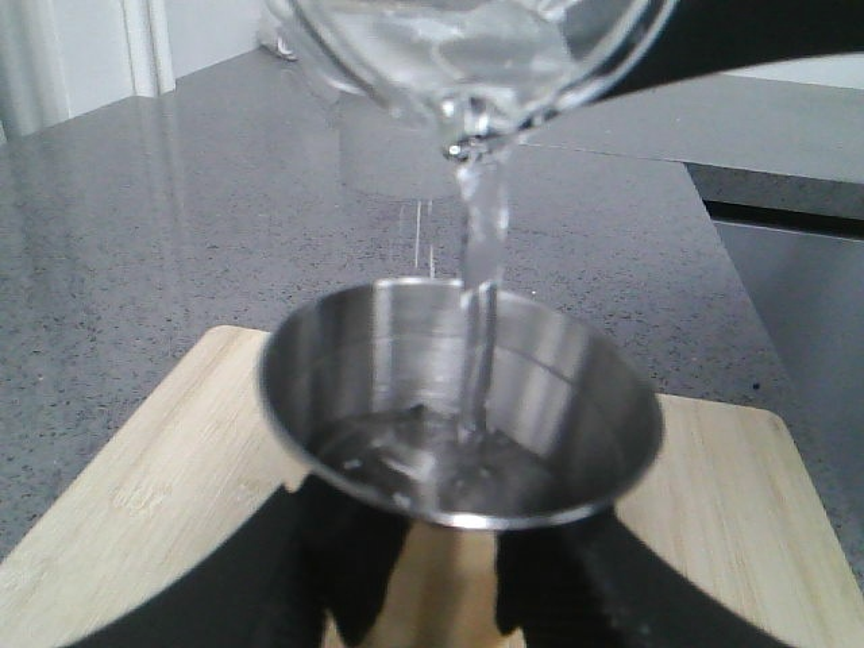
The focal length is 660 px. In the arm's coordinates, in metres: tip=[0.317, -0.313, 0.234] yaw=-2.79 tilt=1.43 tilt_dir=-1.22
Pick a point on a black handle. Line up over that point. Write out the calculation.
Black handle: at (709, 34)
Where the gripper would land: (430, 486)
Error right in the picture ~ 0.034 m
Error up in the picture ~ 0.005 m
Picture right, in the arm's axes = (cos(yaw), sin(yaw)) = (cos(-2.79), sin(-2.79)) = (-0.939, -0.344)
Picture up, in the arm's axes = (-sin(yaw), cos(yaw)) = (0.344, -0.939)
Move = error right * picture right + error up * picture up = 0.034 * (-0.939, -0.344) + 0.005 * (0.344, -0.939) = (-0.030, -0.016) m
New position = tip + move = (0.317, -0.313) + (-0.030, -0.016) = (0.287, -0.329) m
Length of the move = sqrt((-0.030)**2 + (-0.016)**2) = 0.034 m
Lined up before the move (within 0.02 m)? 0.034 >= 0.02, so no
